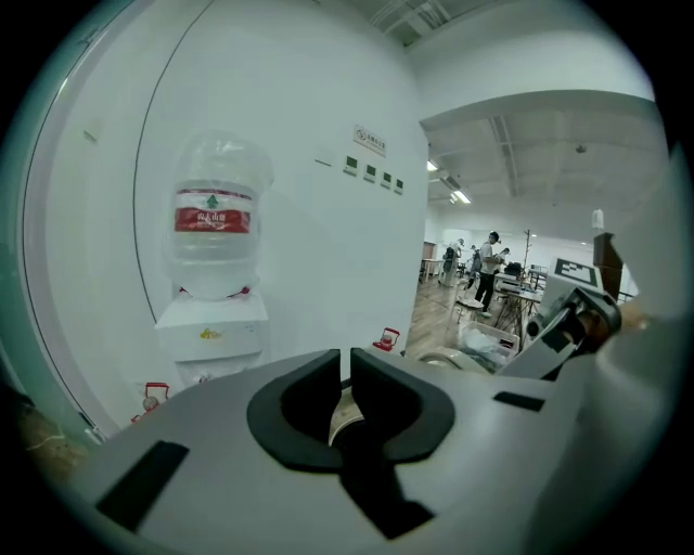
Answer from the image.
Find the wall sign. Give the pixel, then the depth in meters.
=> (x=369, y=139), 0.74 m
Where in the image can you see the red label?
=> (x=211, y=221)
